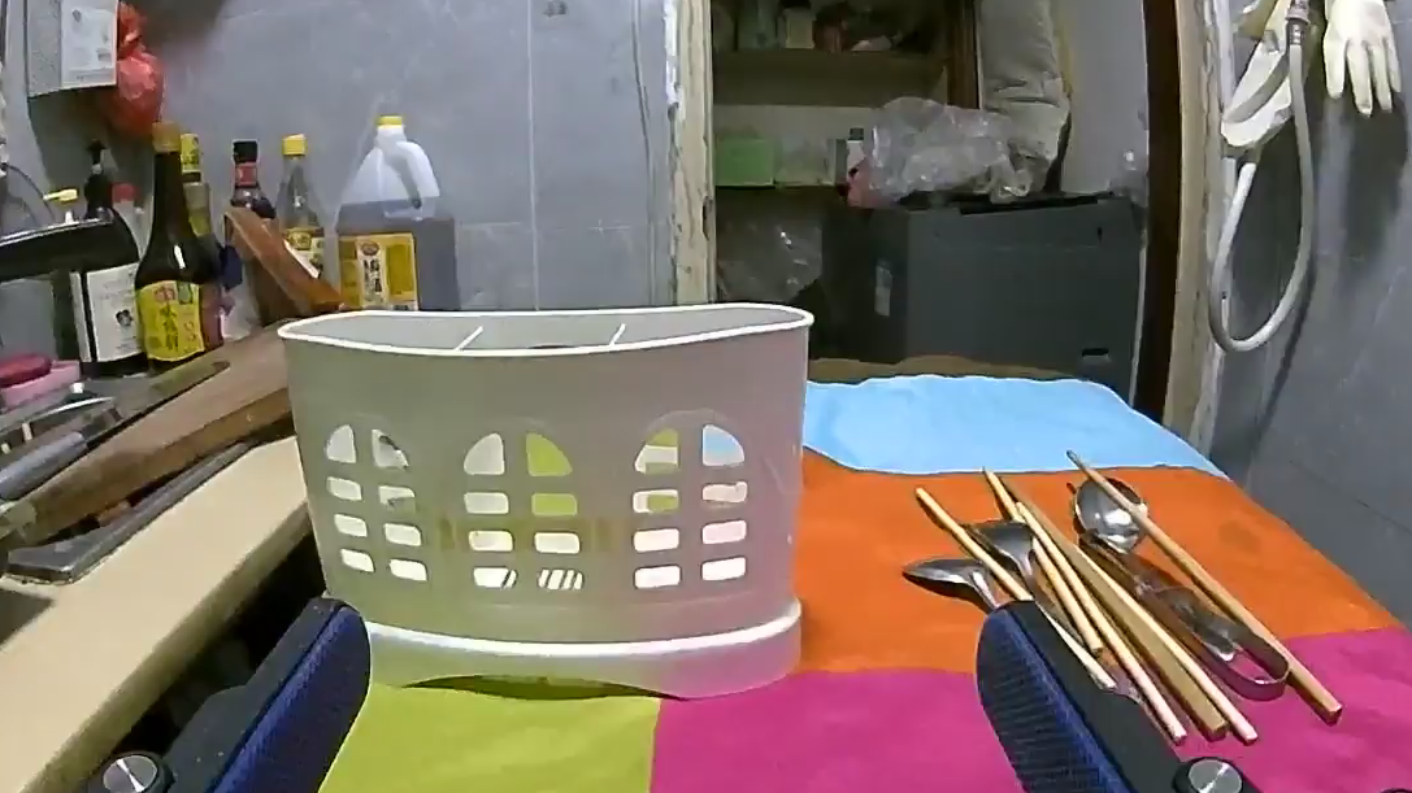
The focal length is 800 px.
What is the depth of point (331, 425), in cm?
25.3
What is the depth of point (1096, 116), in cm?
140.5
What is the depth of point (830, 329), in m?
1.697
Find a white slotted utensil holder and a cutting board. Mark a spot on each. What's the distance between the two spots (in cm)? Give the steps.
White slotted utensil holder: pixel (550, 500), depth ~ 24.9 cm
Cutting board: pixel (170, 422), depth ~ 49.6 cm
Difference in the image plane ~ 32.1 cm
Depth difference = 49.6 - 24.9 = 24.7 cm
Distance = sqrt(difference in the image plane**2 + depth difference**2) = sqrt(32.1**2 + 24.7**2) = 40.5 cm
